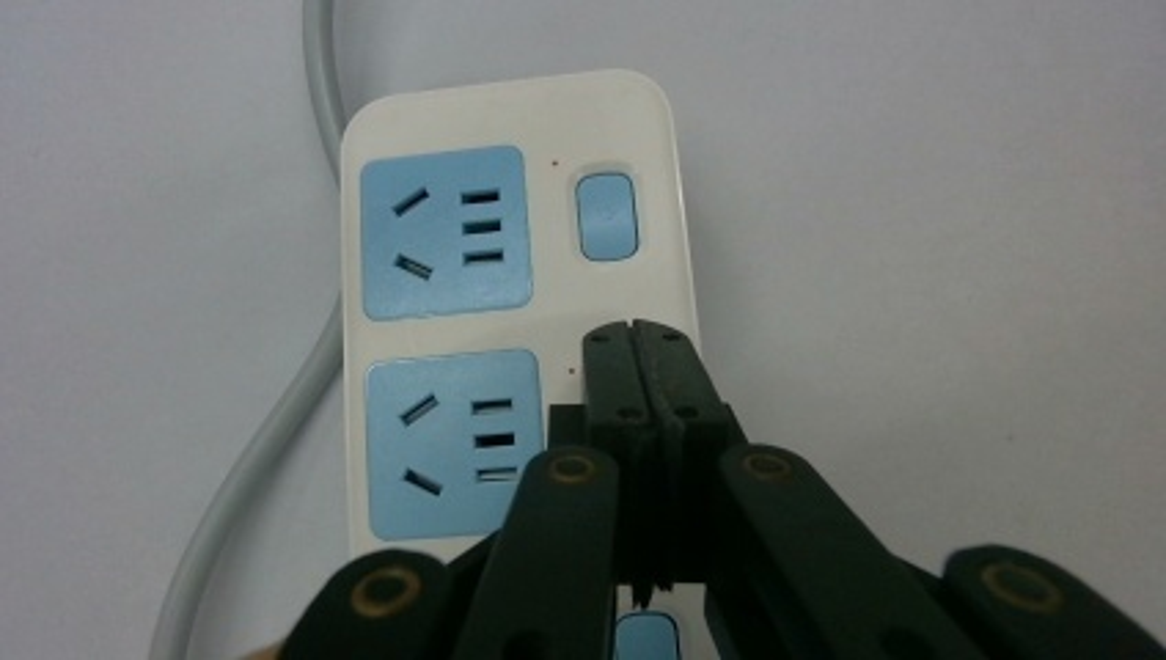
* **the blue switch near (x=609, y=215) actual length:** 1.8 cm
* **the blue switch near (x=609, y=215) est. width:** 1.1 cm
* **the strip near (x=455, y=317) range from camera:** 11.7 cm
* **camera depth of the blue switch near (x=609, y=215):** 12.0 cm
